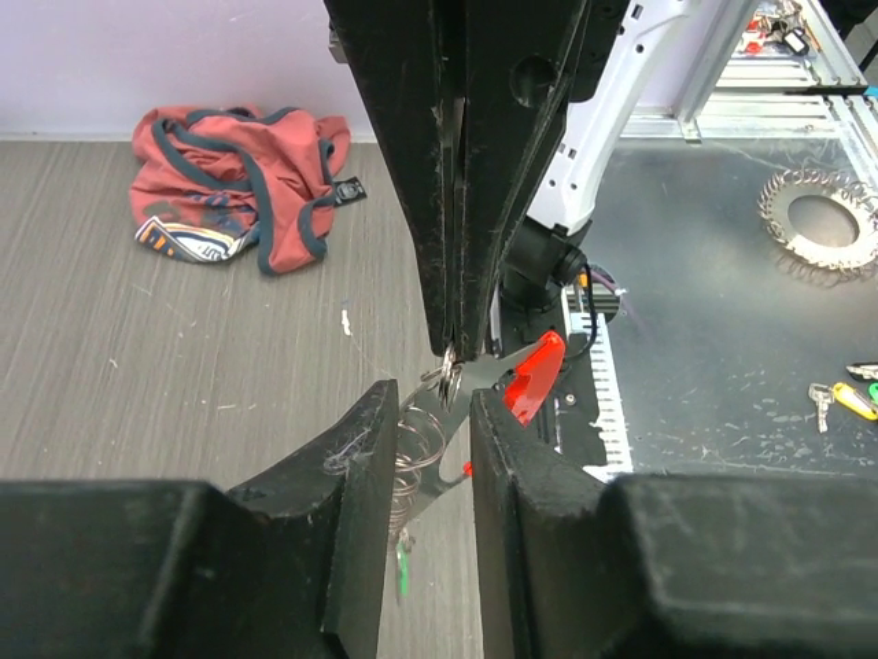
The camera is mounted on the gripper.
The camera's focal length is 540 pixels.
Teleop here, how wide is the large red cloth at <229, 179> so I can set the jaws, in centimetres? Approximately 23.8 centimetres.
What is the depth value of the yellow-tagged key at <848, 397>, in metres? Approximately 0.553 metres.
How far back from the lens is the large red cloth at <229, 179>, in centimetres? Approximately 63.3 centimetres.
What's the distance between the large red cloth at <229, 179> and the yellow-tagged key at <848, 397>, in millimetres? Approximately 723 millimetres.
